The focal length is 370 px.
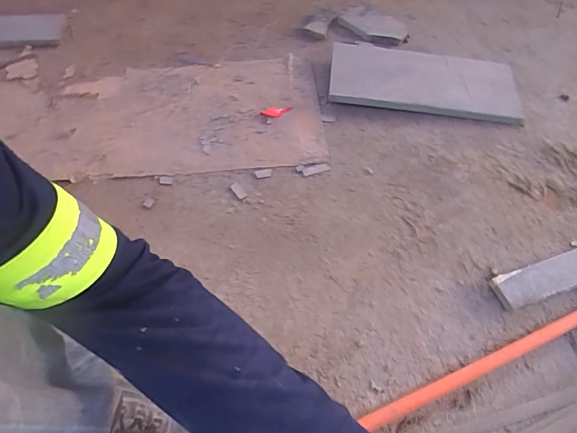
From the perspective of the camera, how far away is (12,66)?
942 millimetres

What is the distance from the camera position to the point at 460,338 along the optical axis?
59.3cm

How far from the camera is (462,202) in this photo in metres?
0.721

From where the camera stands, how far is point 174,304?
0.284 metres

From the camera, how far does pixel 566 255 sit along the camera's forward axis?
64.0cm

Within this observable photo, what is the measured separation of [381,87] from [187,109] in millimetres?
455

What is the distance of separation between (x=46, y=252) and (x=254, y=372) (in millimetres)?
164

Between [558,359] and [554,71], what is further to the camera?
[554,71]

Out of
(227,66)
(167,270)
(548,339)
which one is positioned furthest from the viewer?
(227,66)

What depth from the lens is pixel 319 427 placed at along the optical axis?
0.914ft

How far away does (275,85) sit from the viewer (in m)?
0.901

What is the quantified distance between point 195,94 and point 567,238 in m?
0.837

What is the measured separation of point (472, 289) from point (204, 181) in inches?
21.31

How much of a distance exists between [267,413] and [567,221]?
709 mm

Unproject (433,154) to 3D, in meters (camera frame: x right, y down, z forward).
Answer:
(0.313, -0.134, 0.790)

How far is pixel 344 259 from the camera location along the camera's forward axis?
65.9cm

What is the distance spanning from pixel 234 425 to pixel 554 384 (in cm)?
53.4

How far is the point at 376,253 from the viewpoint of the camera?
66.2 centimetres

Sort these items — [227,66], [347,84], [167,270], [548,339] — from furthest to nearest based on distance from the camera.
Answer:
[227,66] → [347,84] → [548,339] → [167,270]

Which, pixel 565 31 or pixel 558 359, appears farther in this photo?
pixel 565 31

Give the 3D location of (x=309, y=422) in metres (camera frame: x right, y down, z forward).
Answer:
(0.016, 0.153, 0.279)

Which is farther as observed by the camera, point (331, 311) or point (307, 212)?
point (307, 212)

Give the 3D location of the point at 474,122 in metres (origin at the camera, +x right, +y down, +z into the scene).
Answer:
(0.425, -0.215, 0.828)
